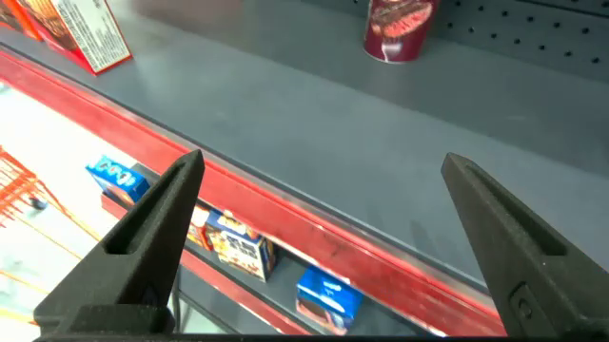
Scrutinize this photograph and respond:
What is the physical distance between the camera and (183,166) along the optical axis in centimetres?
10.8

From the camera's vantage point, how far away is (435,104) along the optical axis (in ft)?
1.088

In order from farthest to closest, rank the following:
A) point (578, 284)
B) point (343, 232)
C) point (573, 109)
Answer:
1. point (573, 109)
2. point (343, 232)
3. point (578, 284)

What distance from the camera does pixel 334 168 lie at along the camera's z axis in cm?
27.6

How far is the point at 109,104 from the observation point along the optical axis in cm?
31.5

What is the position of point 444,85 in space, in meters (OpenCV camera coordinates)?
(0.155, -0.098, 0.350)

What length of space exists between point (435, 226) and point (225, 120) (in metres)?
0.213

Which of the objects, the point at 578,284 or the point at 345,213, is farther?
the point at 345,213

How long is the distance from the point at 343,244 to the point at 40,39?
0.435 metres

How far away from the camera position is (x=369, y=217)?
0.250 meters

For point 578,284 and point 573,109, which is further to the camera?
point 573,109

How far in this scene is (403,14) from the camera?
0.320m

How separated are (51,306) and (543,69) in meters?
0.470

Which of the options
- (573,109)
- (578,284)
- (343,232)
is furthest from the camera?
(573,109)

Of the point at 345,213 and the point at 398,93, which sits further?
the point at 398,93

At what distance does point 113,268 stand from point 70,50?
37.5 cm

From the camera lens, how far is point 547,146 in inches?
11.94

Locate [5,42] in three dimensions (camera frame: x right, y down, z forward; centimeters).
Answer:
(-36.1, -15.6, 37.1)

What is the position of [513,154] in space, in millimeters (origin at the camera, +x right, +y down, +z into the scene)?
(197, -17, 297)

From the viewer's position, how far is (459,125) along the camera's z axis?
31.5cm

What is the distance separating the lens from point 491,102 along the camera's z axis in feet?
1.103

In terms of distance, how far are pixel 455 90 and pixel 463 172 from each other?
27.6 cm

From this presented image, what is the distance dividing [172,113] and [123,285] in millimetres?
274
